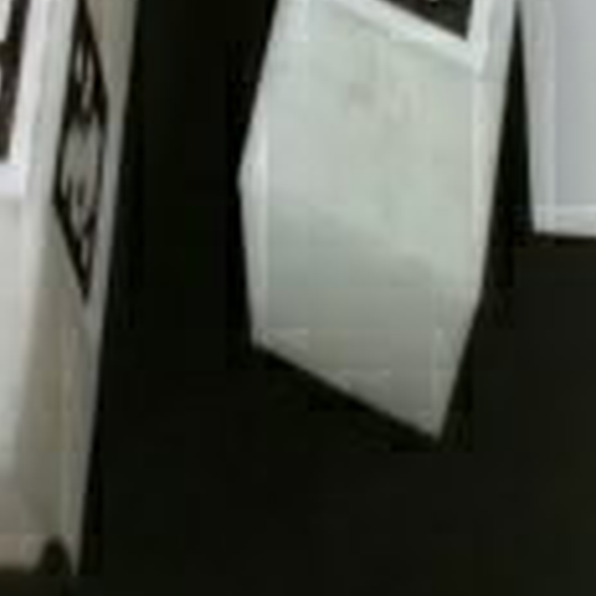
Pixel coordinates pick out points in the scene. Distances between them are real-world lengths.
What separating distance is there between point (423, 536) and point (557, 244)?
0.119ft

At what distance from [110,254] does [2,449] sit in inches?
1.61

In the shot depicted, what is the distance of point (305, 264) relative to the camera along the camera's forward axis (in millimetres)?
106

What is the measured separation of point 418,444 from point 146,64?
5.8 centimetres

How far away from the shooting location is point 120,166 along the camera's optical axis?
13.4 cm

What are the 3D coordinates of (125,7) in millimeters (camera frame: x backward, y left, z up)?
(-135, 28, 27)

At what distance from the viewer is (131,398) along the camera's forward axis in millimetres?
126

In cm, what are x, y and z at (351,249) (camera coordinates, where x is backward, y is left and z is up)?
(-9.9, -0.7, 0.3)

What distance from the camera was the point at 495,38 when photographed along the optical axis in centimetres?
10.6

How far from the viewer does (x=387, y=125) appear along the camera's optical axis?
0.336 feet

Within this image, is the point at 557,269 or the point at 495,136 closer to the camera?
the point at 495,136

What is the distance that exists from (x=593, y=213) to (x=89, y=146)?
0.264 ft

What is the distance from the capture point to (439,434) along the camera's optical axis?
124 millimetres

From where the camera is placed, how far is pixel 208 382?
126mm

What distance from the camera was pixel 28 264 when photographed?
0.321 feet

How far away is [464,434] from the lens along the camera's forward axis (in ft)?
0.407

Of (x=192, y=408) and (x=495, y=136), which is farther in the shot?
(x=192, y=408)

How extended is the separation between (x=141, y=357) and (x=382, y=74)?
0.047 m

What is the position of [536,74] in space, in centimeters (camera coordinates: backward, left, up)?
(-13.9, -4.2, 2.2)

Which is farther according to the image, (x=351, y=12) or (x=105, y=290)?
(x=105, y=290)
